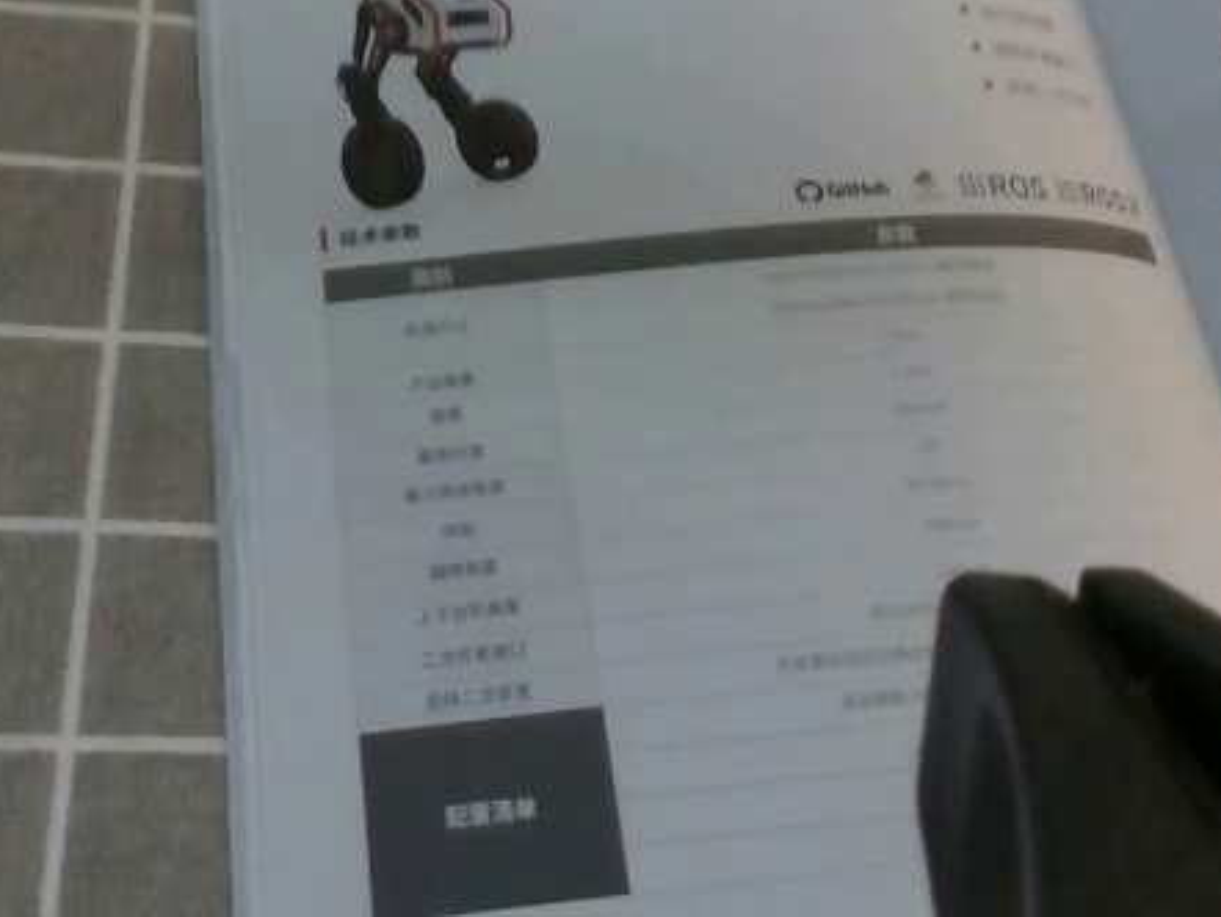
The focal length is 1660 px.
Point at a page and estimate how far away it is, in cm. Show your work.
Location: (758, 310)
Endpoints: (217, 364), (1189, 323)
Span in pixels = √((1189 − 217)² + (364 − 323)²) = 973 px
Physical span ≈ 21.5 cm
Depth = focal length × physical span ÷ span in pixels = 1660 × 21.5 ÷ 973 = 36.7 cm
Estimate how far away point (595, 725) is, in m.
0.31
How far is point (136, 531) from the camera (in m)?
0.33
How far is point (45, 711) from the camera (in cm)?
30.6
